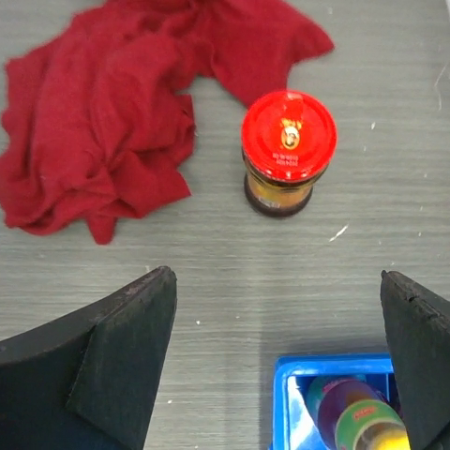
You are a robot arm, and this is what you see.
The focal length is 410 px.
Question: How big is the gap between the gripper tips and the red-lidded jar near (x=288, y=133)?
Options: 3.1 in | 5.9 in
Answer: 5.9 in

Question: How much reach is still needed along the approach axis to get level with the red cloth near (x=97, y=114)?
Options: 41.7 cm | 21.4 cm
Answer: 21.4 cm

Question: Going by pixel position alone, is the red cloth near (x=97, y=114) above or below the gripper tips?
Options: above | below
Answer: above

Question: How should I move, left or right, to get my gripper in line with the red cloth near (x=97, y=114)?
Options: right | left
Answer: left

